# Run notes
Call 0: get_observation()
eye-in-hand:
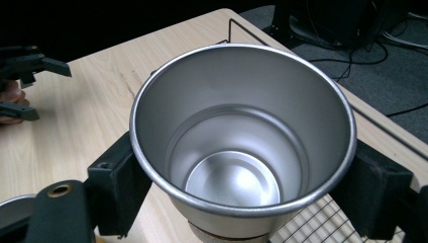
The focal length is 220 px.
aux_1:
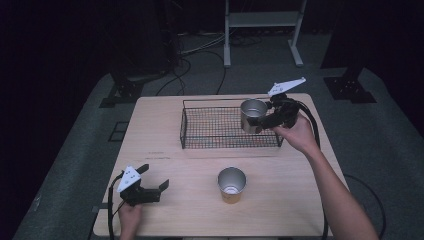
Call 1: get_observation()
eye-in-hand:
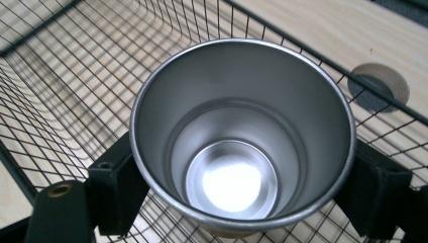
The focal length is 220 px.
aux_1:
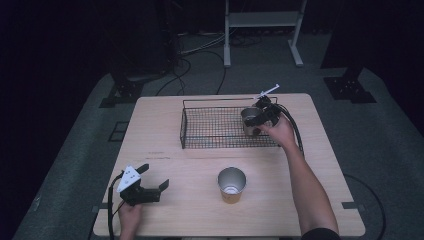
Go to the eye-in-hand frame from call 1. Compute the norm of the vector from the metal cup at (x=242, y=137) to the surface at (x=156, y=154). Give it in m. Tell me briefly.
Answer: Best guess: 0.047m.
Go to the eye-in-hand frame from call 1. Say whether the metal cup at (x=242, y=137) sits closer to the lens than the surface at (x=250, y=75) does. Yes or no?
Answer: No
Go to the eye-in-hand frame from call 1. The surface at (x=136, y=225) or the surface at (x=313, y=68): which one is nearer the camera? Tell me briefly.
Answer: Should be the surface at (x=313, y=68).
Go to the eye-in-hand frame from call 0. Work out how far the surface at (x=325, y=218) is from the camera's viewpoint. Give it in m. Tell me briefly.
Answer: 0.270m.
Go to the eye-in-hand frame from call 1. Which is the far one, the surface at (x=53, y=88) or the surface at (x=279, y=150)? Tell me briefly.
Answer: The surface at (x=53, y=88), I'd say.
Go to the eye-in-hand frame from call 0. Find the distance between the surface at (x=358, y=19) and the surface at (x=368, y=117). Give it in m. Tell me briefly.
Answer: Roughly 1.258m in a straight line.
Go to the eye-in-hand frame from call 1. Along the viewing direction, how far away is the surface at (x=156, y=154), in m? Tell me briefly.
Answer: Approximately 0.085m.
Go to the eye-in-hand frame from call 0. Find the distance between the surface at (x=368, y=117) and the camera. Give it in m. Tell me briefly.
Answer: Approximately 0.360m.
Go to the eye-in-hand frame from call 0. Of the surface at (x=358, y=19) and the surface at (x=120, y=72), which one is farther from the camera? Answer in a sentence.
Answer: The surface at (x=358, y=19) is deeper.
